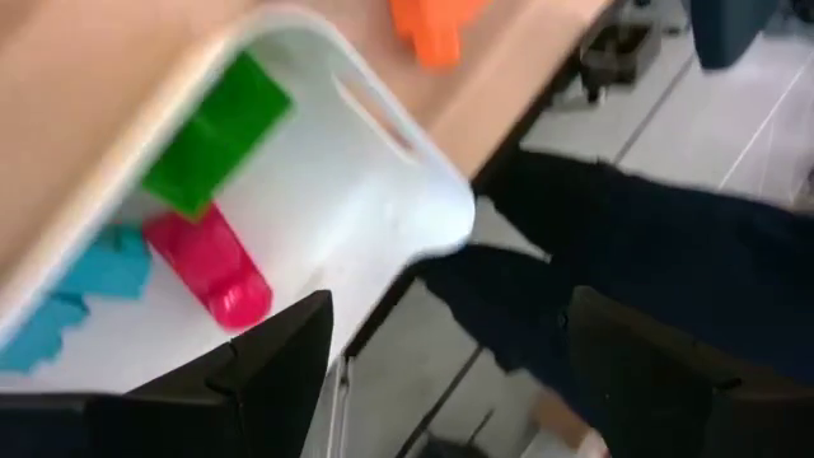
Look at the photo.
Question: Taking horizontal pixel position as a number rising toward the right, does the teal block at [76, 288] score higher than the green block at [214, 132]?
A. yes B. no
Answer: B

Question: What sign is the red block at [210, 260]'s horizontal offset from centre if leftward counts as positive, negative or positive?
A. negative B. positive
Answer: B

Question: Seen from the camera, in which direction would pushing the red block at [210, 260] sideways first bring it nearer to the teal block at [76, 288]: right or left?
A. left B. right
Answer: A

Question: Coming at the green block at [214, 132] from the side opposite the gripper: is that from the left or right in the image?
A. left B. right
Answer: A

